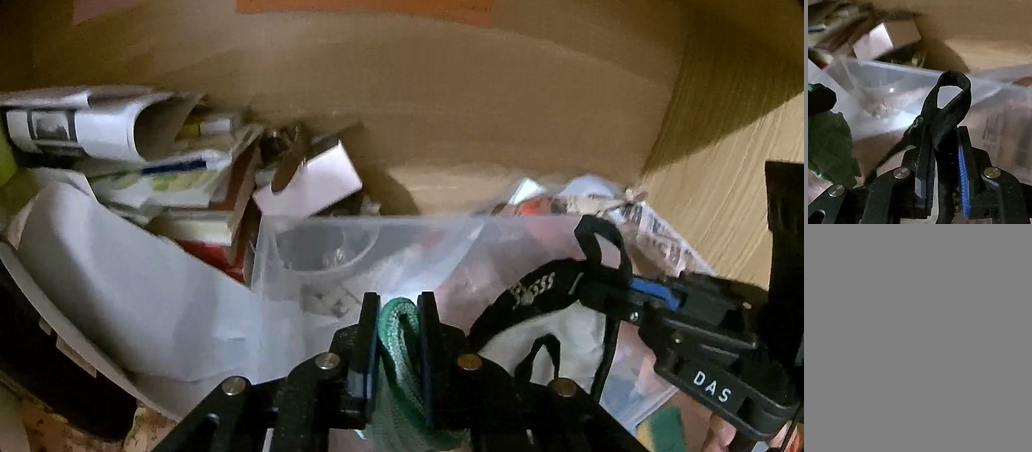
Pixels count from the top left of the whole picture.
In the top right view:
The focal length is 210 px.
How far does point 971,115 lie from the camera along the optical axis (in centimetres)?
24.3

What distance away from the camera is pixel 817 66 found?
27.6 cm

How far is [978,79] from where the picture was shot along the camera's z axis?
17.8 centimetres

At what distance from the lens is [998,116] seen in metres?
0.232

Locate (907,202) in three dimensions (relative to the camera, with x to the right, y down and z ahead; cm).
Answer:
(-0.5, 3.4, 7.3)

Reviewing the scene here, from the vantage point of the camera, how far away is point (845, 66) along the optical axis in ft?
0.854

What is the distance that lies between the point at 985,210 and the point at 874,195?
40 millimetres

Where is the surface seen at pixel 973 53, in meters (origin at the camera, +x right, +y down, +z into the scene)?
(0.078, -0.085, 0.285)

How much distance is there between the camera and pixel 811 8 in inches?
10.18

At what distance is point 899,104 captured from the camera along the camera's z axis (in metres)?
0.270

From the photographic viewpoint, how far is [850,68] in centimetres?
26.6

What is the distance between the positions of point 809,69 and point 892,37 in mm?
137

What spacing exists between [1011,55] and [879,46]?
0.180 meters

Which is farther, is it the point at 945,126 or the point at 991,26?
the point at 991,26

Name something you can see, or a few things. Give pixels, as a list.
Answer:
- tub (1016,115)

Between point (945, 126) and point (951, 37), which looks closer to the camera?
point (945, 126)

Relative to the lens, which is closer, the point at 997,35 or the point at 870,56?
the point at 997,35

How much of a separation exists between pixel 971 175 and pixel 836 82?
0.749 feet
